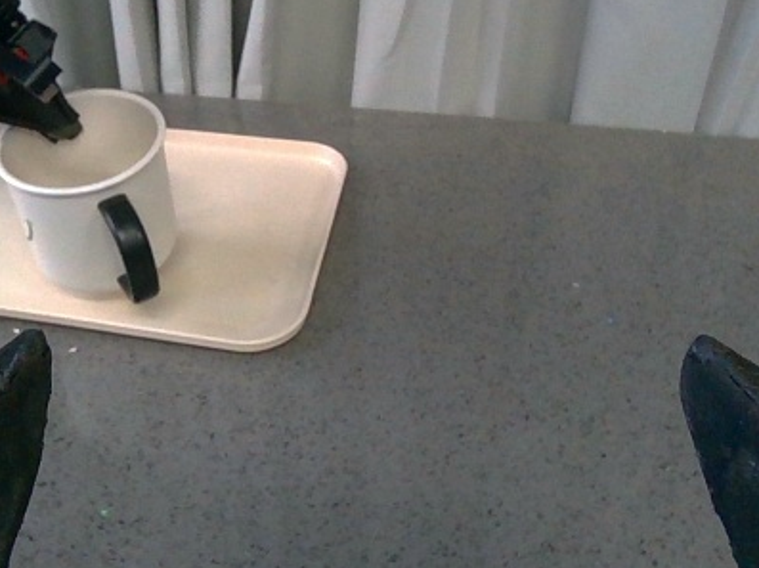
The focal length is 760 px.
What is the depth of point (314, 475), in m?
0.366
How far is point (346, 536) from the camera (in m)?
0.338
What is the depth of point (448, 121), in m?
0.682
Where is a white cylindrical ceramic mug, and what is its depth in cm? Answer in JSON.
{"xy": [94, 194], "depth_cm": 41.6}
